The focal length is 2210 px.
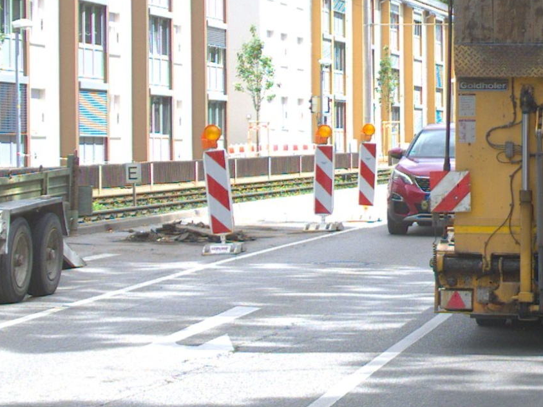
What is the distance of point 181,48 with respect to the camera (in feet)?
245

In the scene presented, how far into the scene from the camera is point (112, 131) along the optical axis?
67.6 m

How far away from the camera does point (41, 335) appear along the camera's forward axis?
16721mm

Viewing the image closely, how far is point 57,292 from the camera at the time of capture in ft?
66.0

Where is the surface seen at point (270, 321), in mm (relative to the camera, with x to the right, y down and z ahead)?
(-10, 953, 17990)

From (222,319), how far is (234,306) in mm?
1283

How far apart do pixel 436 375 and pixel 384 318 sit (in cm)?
425

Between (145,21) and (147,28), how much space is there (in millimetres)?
239

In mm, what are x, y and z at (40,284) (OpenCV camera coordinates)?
(-2029, 707, 19547)

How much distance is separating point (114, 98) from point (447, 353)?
173 ft

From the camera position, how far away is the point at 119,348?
51.6ft

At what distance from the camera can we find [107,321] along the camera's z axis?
1802cm

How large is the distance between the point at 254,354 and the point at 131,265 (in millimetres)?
9491

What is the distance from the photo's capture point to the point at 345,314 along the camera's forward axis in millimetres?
18767

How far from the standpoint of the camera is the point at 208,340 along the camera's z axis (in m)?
16.3

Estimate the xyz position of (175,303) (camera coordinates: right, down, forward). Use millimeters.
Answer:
(-843, 876, 19523)

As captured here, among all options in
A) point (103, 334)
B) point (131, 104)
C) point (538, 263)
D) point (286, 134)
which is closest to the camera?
point (538, 263)

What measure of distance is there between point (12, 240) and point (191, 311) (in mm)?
1628

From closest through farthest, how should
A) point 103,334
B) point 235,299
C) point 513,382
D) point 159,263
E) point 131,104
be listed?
point 513,382, point 103,334, point 235,299, point 159,263, point 131,104

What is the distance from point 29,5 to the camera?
61101 millimetres

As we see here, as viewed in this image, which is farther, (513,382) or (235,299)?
(235,299)

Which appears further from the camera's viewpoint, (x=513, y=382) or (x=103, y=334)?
(x=103, y=334)

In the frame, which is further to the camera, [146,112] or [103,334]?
[146,112]
